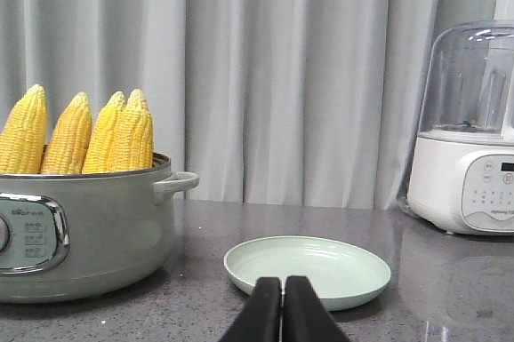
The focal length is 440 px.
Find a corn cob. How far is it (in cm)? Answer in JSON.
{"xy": [22, 138], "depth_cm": 52.3}
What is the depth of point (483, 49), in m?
0.767
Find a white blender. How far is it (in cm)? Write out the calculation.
Position in the image: (478, 177)
Endpoints: (473, 234), (489, 21)
Size in the image = sqrt((489 - 473)**2 + (234 - 21)**2) = 214 px
Physical size ~ 36.2 cm
Distance = focal length * physical size / size in the image = 440 * 36.2 / 214 = 74.4 cm
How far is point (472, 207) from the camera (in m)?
0.736
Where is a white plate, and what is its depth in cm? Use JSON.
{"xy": [347, 275], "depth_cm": 54.2}
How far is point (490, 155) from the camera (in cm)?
71.8
